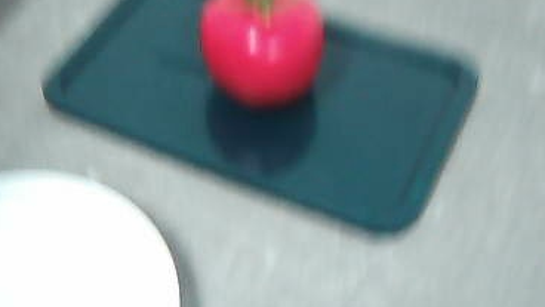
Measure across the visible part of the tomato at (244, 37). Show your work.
Real size ≈ 7.5 cm
Opposite edges: (200, 37), (323, 37)
Apparent size = 323 - 200 = 123 px
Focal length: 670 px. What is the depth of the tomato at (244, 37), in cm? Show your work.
Depth = focal length · real size / apparent size = 670 · 7.5 / 123 = 40.9 cm
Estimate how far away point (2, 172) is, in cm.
42.4
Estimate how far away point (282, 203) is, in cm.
40.8
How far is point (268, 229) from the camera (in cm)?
39.9
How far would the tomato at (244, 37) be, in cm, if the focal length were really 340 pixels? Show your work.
Depth = focal length · real size / apparent size = 340 · 7.5 / 123 = 20.7 cm
